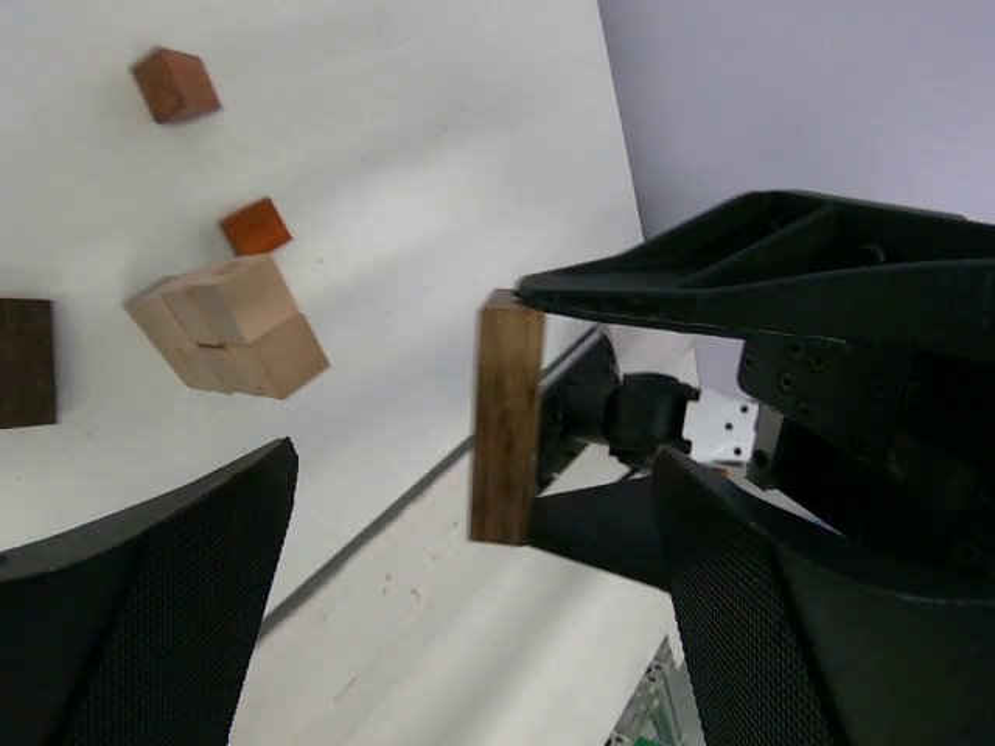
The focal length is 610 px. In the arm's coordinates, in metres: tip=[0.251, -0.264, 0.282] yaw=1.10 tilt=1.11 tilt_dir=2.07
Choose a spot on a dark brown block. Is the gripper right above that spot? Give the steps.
Dark brown block: pixel (25, 319)
Where the gripper would land: (471, 449)
Gap right in the image ≈ -0.044 m
Gap up in the image ≈ 0.036 m
Image right, in the arm's axes = (cos(yaw), sin(yaw)) = (cos(1.10), sin(1.10)) = (0.454, 0.891)
Image up, in the arm's axes = (-sin(yaw), cos(yaw)) = (-0.891, 0.454)
Move = gap right × image right + gap up × image up = -0.044 × (0.454, 0.891) + 0.036 × (-0.891, 0.454) = (-0.052, -0.023) m
Goal = tip + move = (0.251, -0.264) + (-0.052, -0.023) = (0.199, -0.287) m
Length of the move = √((-0.052)² + (-0.023)²) = 0.057 m
Lined up (within 0.02 m)? 0.057 ≥ 0.02, so no
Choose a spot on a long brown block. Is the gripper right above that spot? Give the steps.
Long brown block: pixel (509, 327)
Where the gripper would land: (471, 449)
Gap right in the image ≈ -0.002 m
Gap up in the image ≈ 0.029 m
Image right, in the arm's axes = (cos(yaw), sin(yaw)) = (cos(1.10), sin(1.10)) = (0.454, 0.891)
Image up, in the arm's axes = (-sin(yaw), cos(yaw)) = (-0.891, 0.454)
Move = gap right × image right + gap up × image up = -0.002 × (0.454, 0.891) + 0.029 × (-0.891, 0.454) = (-0.027, 0.011) m
Goal = tip + move = (0.251, -0.264) + (-0.027, 0.011) = (0.224, -0.253) m
Length of the move = √((-0.027)² + 0.011²) = 0.029 m
Lined up (within 0.02 m)? 0.029 ≥ 0.02, so no
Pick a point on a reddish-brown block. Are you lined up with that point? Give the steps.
Reddish-brown block: pixel (254, 229)
Where the gripper would land: (471, 449)
Gap right in the image ≈ 0.071 m, ignoring height (the point only appears left of the landing spot because of the viewpoint)
Gap up in the image ≈ 0.094 m
Image right, in the arm's axes = (cos(yaw), sin(yaw)) = (cos(1.10), sin(1.10)) = (0.454, 0.891)
Image up, in the arm's axes = (-sin(yaw), cos(yaw)) = (-0.891, 0.454)
Move = gap right × image right + gap up × image up = 0.071 × (0.454, 0.891) + 0.094 × (-0.891, 0.454) = (-0.052, 0.106) m
Goal = tip + move = (0.251, -0.264) + (-0.052, 0.106) = (0.199, -0.158) m
Length of the move = √((-0.052)² + 0.106²) = 0.118 m
Lined up (within 0.02 m)? 0.118 ≥ 0.02, so no
